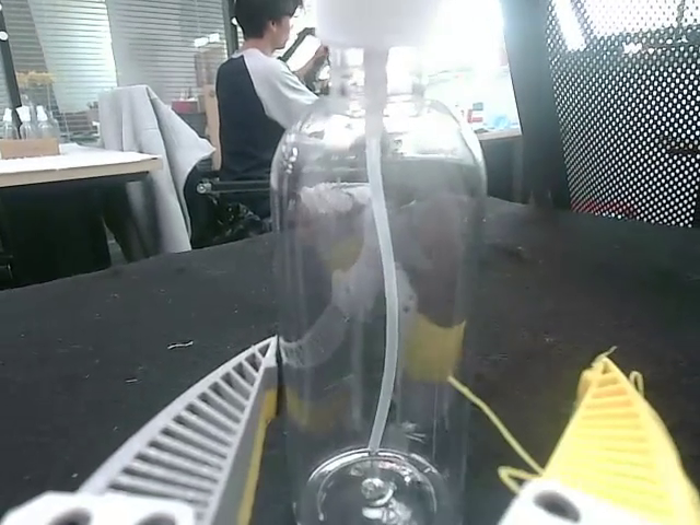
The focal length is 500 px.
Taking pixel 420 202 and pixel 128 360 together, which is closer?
pixel 420 202

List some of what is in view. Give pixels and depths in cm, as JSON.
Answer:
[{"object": "bottle", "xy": [378, 275], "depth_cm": 9.3}]

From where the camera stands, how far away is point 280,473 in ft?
0.501

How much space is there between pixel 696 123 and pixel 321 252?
0.412m

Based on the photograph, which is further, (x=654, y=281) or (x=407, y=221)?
(x=654, y=281)

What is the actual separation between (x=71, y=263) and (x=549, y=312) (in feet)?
4.576

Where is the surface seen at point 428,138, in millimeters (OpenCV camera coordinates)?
(16, -21, 89)

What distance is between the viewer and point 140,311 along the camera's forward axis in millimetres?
274

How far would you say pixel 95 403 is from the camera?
19.1cm

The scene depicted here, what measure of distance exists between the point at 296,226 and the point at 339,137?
0.018m

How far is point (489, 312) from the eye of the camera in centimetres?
24.9

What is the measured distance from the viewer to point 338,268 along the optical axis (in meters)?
0.093

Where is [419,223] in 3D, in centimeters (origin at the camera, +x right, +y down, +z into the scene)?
(1.5, -0.6, 9.0)

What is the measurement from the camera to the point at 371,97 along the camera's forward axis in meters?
0.088

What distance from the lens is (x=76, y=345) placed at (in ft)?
0.785

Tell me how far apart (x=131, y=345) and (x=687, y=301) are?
27.4 centimetres

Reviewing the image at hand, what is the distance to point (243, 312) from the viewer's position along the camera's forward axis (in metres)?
0.266
